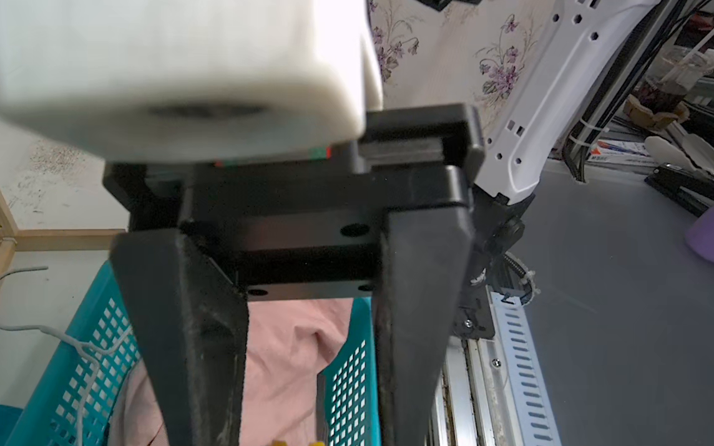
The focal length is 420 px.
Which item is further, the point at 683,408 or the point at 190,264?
the point at 683,408

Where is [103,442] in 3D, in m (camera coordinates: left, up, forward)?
(0.224, -0.182, 0.331)

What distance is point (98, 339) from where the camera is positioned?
331 millimetres

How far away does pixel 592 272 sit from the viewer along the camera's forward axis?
0.638 metres

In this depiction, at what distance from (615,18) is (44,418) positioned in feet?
1.635

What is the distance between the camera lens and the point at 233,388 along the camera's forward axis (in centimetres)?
11.8

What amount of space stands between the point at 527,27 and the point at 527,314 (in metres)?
0.423

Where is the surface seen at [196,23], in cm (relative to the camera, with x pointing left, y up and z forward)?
(1.4, 1.5, 3.5)

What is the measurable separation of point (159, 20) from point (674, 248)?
83.8 centimetres

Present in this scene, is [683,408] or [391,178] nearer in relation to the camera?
[391,178]

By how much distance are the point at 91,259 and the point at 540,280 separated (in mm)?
589

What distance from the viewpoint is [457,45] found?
2.401 ft

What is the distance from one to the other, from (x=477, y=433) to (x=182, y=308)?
43.0 cm

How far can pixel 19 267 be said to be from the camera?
44.9cm

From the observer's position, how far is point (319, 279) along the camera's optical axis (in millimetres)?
140

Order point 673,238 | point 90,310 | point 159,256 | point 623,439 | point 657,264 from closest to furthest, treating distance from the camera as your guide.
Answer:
1. point 159,256
2. point 90,310
3. point 623,439
4. point 657,264
5. point 673,238

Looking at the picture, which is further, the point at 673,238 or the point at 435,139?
the point at 673,238

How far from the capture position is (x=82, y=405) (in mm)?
295

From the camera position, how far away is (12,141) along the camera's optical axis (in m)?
0.591

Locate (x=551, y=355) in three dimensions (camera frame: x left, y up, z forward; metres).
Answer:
(-0.225, -0.149, 0.525)

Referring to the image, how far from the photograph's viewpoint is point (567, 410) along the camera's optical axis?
1.571 feet

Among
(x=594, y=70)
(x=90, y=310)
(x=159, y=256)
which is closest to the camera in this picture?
(x=159, y=256)

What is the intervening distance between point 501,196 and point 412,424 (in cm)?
38.3
